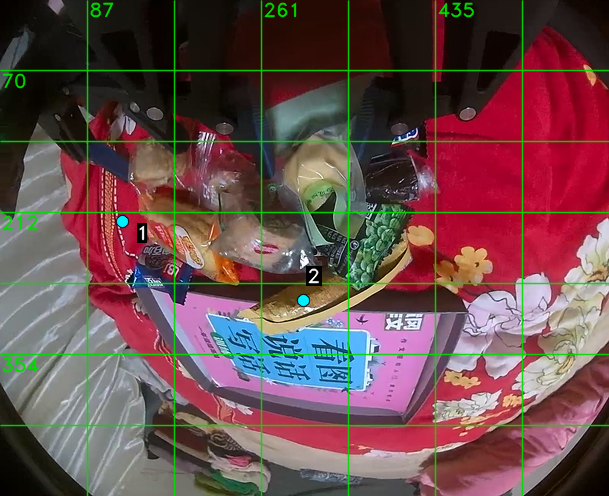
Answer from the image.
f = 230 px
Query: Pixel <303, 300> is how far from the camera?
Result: 12.0 centimeters.
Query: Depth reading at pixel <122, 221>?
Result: 19.9 centimeters.
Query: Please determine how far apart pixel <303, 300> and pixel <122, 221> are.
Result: 22.3 centimeters.
